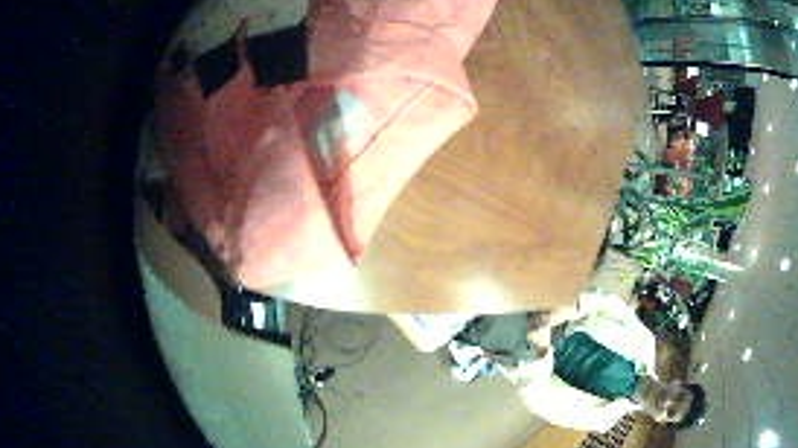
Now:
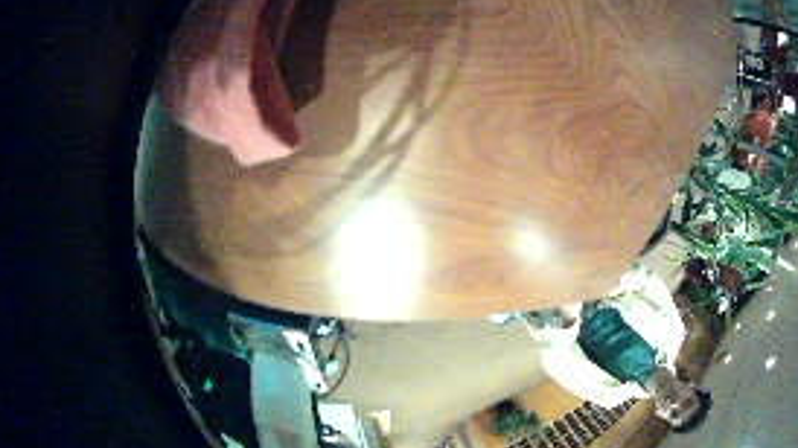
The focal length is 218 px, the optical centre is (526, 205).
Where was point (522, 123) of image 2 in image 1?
[512, 139]
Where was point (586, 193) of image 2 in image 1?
[551, 195]
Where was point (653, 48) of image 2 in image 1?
[583, 93]
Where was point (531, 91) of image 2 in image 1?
[517, 119]
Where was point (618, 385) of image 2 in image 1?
[608, 404]
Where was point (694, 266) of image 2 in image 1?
[646, 291]
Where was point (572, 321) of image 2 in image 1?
[544, 350]
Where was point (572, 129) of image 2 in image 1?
[539, 146]
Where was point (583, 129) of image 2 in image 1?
[546, 147]
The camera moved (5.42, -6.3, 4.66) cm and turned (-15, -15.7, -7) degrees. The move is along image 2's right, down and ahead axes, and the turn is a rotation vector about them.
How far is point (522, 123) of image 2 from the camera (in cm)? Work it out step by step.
In image 1: (512, 139)
Lens distortion: small
With the camera's turn undone = (512, 139) rotated by (15, 15.7, 7) degrees = (588, 69)
Disparity in x = 588 − 522 = 66 px
Pixels from centre = 588 − 526 = 62 px
Depth = (focal length × move right − pixels from centre × move ahead) / disparity = (218 × 5.42 − 62 × 4.66) / 66 = (1181.56 − 288.92) / 66 = 892.64 / 66 = 13.5 cm
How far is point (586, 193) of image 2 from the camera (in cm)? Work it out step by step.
In image 1: (551, 195)
Lens distortion: small
With the camera's turn undone = (551, 195) rotated by (15, 15.7, 7) degrees = (623, 140)
Disparity in y = 140 − 193 = -53 px
Pixels from centre = 140 − 205 = -65 px
Depth = (focal length × move down − pixels from centre × move ahead) / disparity = (218 × (-6.3) − (-65) × 4.66) / (-53) = (-1373.4 − (-302.9)) / (-53) = -1070.5 / (-53) = 20.2 cm
